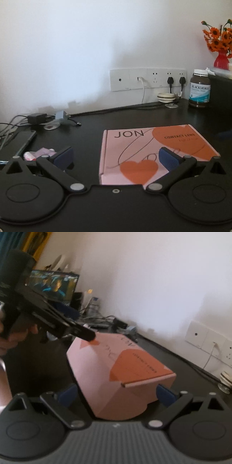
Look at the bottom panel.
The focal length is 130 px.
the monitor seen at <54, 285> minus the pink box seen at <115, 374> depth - 52 centimetres.
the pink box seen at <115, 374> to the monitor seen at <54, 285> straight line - 75 centimetres.
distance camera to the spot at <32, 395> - 15 centimetres.
